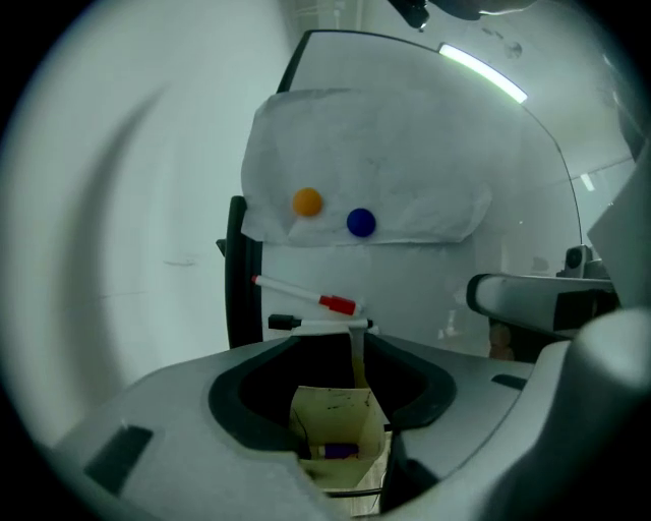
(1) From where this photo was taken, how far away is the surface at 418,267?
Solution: 15.1 centimeters
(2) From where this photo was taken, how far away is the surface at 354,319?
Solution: 15.4 centimeters
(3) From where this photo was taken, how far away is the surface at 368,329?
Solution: 15.2 centimeters
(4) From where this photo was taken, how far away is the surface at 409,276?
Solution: 15.2 centimeters
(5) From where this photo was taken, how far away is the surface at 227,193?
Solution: 34.6 centimeters
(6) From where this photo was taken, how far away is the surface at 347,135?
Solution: 14.6 centimeters
